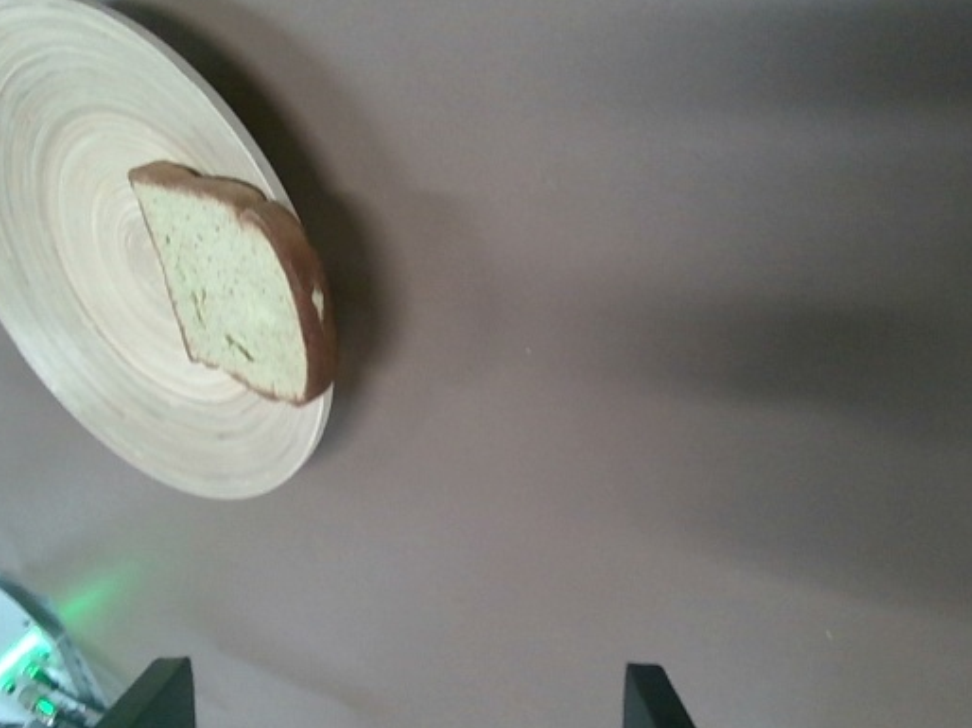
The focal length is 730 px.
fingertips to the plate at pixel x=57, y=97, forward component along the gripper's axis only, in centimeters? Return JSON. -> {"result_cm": 26.6}
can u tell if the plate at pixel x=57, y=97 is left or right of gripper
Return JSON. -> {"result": "left"}
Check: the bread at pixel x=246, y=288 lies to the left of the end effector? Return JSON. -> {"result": true}
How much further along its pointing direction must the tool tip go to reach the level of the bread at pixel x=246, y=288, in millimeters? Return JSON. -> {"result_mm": 204}
